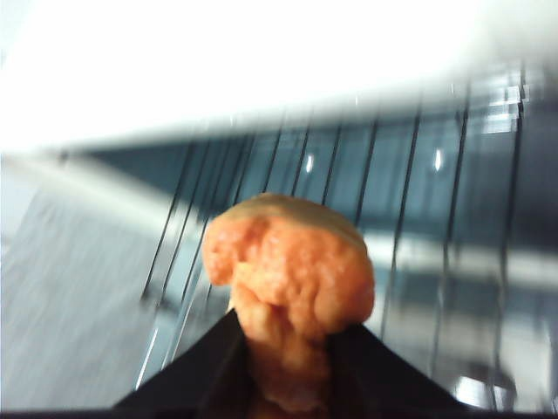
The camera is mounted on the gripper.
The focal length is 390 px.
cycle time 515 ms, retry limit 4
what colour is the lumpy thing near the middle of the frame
It's orange.
What is the depth value of pixel (153, 383)? Measure in cm. No need to be exact. Say it as you would aloud.
seven centimetres
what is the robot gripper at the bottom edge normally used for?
It's used for grasping and holding objects.
Range to pixel (300, 278)? Measure in cm. No need to be exact. Say it as you would aloud.
nine centimetres
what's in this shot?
A blurry close-up of a lumpy item at the wrist camera's gripper, with thin dark parallel bars like a wire rack behind it.
What's the distance to the point located at (293, 279) from the camera position? Measure in cm. No need to be exact. Say it as you would aloud.
nine centimetres
From where the camera is, is pixel (389, 185) the more distant one compared to pixel (537, 247)? (yes/no)
yes
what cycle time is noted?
The cycle time is 515 ms.
